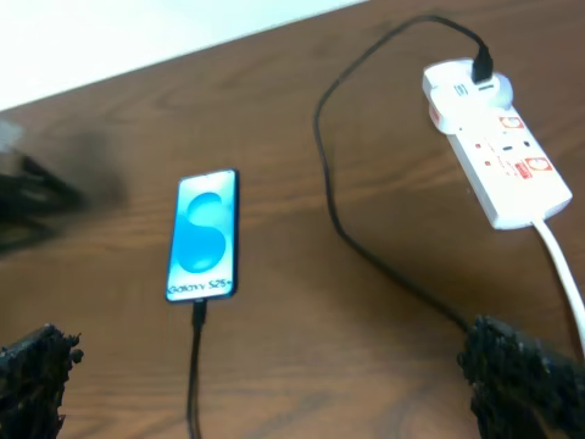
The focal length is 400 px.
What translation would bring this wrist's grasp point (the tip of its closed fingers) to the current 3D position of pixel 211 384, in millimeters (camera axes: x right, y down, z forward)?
(-64, 113, 253)

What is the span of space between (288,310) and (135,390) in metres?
0.162

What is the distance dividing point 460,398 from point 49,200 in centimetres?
41.2

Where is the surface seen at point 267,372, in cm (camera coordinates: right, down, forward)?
(-2.2, 13.3, 34.3)

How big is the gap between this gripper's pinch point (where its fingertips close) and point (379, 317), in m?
0.272

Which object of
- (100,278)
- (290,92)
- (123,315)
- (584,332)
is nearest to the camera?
(584,332)

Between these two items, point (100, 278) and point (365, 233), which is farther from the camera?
point (100, 278)

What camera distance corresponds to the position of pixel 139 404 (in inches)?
13.82

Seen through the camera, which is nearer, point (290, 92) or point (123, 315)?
point (123, 315)

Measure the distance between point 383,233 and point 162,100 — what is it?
397 millimetres

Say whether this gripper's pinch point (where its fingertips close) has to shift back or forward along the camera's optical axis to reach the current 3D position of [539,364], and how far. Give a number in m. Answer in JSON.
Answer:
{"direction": "back", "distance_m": 0.023}

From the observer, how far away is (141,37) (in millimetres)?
582

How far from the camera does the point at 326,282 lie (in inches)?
14.84

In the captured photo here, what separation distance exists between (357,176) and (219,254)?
169mm

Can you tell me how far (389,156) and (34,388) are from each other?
40.7cm

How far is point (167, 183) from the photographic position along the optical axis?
0.493 meters

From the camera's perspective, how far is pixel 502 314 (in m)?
0.330

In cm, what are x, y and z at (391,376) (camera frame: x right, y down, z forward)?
(7.8, 12.5, 32.2)

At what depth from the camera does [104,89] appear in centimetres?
64.1

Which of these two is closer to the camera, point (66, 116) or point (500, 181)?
point (500, 181)

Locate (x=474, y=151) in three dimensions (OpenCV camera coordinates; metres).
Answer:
(0.171, -0.064, 0.389)

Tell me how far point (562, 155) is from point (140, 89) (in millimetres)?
566

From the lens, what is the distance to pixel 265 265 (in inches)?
15.77

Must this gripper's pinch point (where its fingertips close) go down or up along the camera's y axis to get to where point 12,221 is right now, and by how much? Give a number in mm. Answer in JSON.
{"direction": "up", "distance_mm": 33}

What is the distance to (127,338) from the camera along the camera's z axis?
389 mm

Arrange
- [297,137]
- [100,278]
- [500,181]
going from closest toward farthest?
[500,181], [100,278], [297,137]

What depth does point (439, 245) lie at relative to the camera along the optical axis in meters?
0.372
